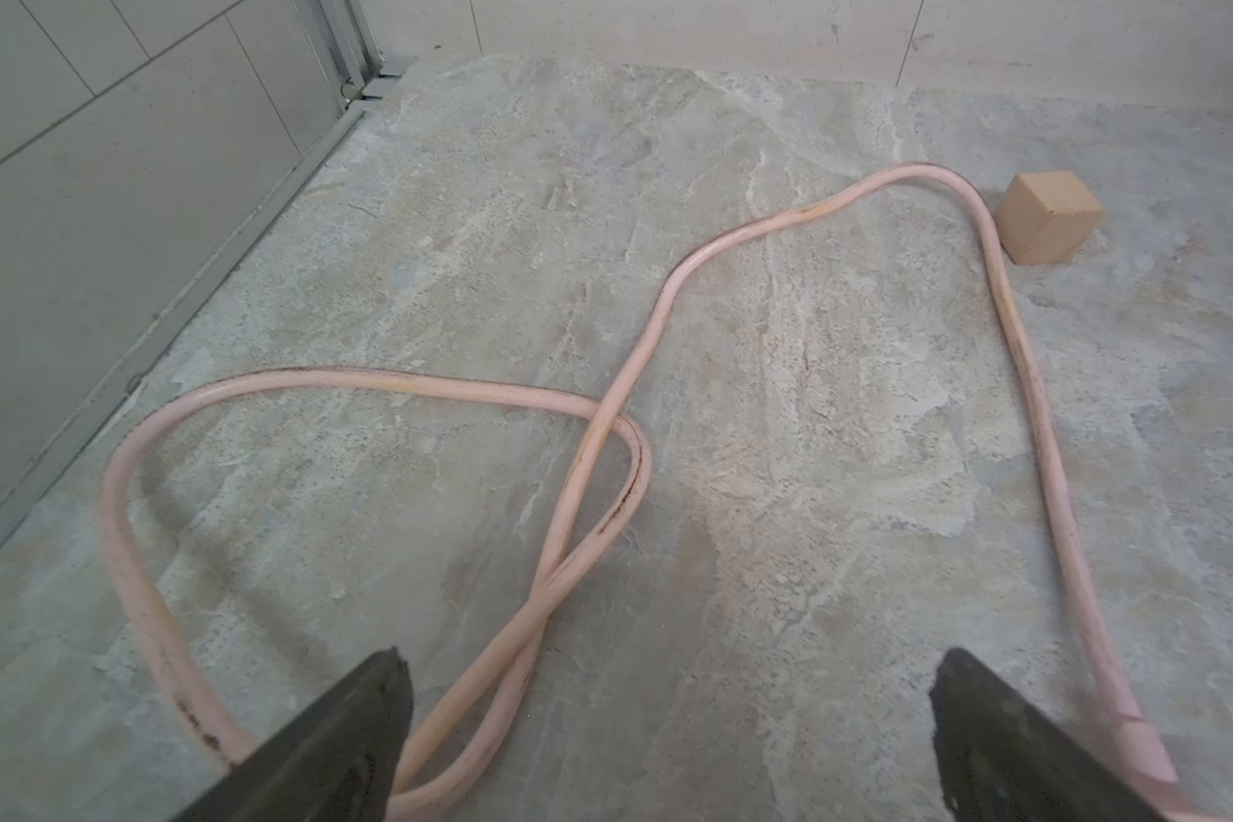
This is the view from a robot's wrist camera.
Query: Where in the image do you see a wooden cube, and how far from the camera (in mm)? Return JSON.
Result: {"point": [1050, 227], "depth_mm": 246}
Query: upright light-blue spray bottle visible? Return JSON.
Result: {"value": false}
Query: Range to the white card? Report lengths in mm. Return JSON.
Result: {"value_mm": null}
